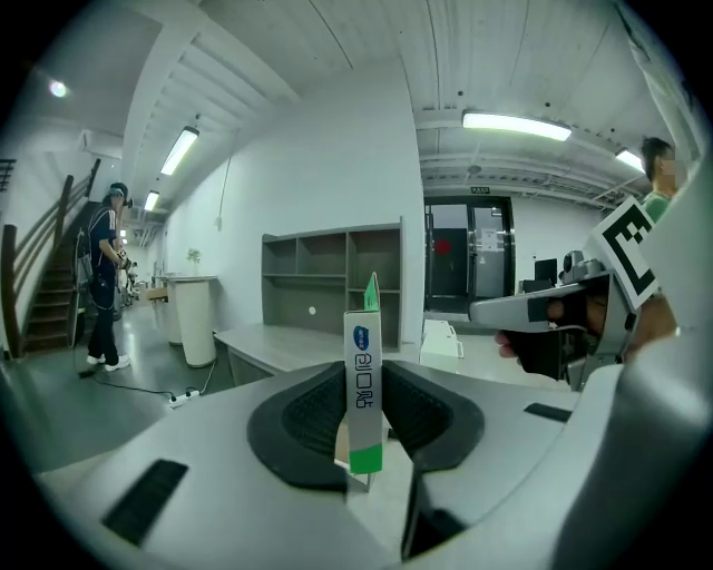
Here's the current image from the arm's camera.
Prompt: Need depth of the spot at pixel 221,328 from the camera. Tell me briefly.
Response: The depth is 1.34 m.

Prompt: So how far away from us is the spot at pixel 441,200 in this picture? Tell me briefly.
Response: 3.15 m from the camera.

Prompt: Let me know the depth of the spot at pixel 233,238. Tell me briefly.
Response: 1.23 m or so.

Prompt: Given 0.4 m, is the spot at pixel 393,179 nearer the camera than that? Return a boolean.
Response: False

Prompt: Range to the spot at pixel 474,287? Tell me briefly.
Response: Approximately 3.15 m.

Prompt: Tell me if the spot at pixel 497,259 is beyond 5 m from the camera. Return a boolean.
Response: False

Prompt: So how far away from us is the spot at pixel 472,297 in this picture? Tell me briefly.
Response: I'd estimate 3.18 m.

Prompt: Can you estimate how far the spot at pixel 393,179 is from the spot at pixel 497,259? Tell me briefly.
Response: 3.49 m

